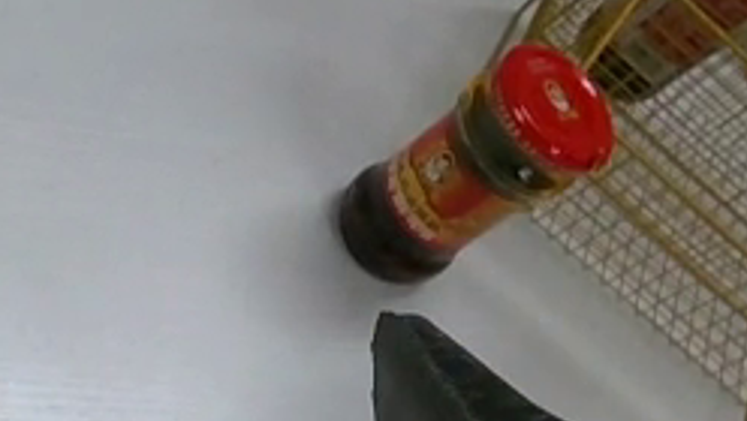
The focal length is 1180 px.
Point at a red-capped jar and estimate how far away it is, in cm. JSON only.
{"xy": [525, 127], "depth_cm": 50.5}
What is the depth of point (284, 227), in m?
0.59
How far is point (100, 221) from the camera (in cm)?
53.4
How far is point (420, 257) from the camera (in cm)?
58.0
